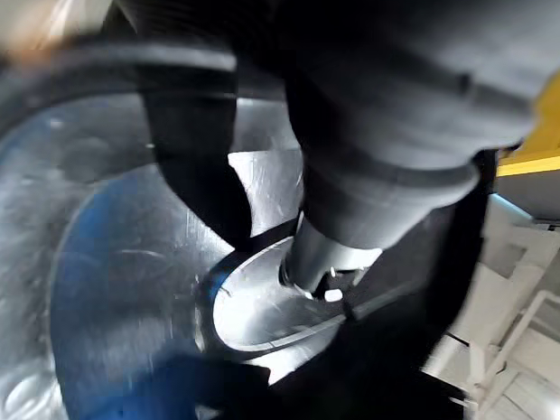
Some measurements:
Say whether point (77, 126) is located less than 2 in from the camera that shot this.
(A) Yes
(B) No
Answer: B
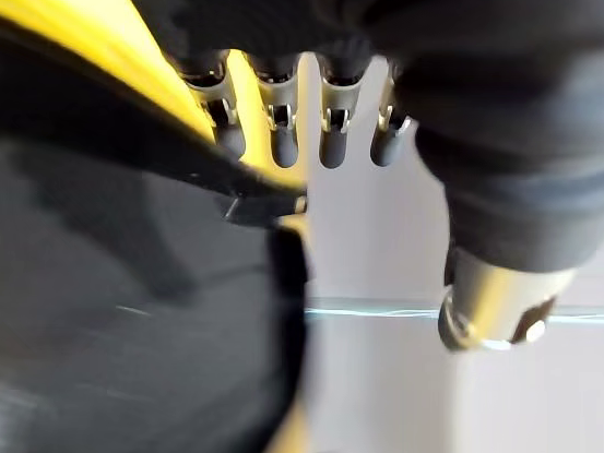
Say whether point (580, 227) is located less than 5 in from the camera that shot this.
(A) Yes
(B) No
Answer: A
